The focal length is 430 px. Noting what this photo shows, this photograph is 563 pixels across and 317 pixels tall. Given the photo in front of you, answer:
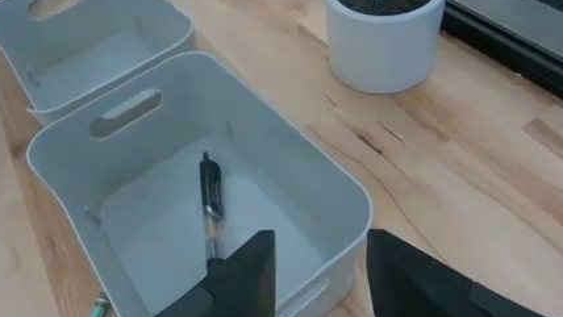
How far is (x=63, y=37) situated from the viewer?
0.441 metres

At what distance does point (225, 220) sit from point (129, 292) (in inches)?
3.16

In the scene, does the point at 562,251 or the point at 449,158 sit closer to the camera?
the point at 562,251

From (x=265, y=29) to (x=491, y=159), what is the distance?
260mm

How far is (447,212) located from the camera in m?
0.293

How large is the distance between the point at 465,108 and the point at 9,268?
0.373 m

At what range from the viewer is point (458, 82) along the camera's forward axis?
14.49 inches

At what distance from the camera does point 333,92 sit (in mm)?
381

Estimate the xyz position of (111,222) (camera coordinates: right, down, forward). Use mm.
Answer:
(-128, 49, 319)

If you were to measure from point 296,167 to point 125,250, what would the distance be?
138mm

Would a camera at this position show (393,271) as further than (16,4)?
No

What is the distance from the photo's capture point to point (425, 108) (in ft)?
1.164

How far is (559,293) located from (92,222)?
307 mm

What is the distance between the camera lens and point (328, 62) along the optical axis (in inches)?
16.05

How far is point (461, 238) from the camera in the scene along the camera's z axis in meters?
0.280

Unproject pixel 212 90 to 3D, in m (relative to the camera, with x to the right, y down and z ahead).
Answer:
(-0.052, -0.051, 0.323)

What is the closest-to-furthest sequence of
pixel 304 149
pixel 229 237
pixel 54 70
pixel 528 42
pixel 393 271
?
pixel 393 271
pixel 304 149
pixel 229 237
pixel 528 42
pixel 54 70

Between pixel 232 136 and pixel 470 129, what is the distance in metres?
0.188

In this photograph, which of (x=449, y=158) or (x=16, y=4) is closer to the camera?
(x=449, y=158)

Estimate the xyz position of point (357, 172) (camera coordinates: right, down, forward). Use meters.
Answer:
(0.057, 0.011, 0.323)

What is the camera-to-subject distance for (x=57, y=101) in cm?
42.0

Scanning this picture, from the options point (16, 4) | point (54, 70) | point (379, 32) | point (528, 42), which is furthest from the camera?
point (54, 70)

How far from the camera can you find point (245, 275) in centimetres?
7.7
